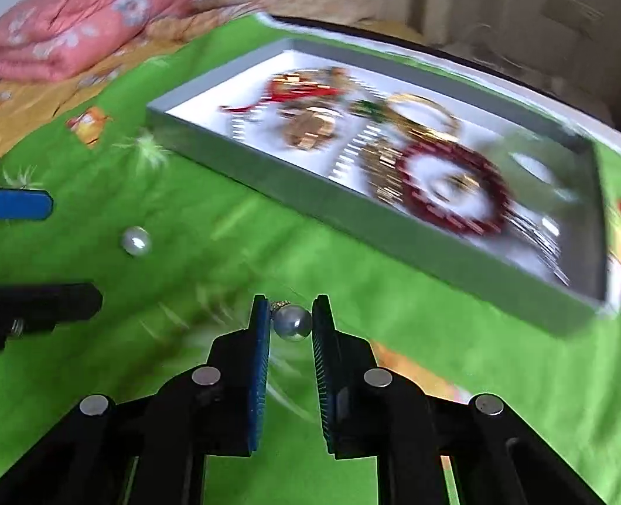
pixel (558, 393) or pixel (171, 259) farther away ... pixel (171, 259)
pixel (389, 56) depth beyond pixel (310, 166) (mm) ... 133
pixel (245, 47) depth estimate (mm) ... 357
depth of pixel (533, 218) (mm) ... 195
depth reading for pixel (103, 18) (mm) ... 747
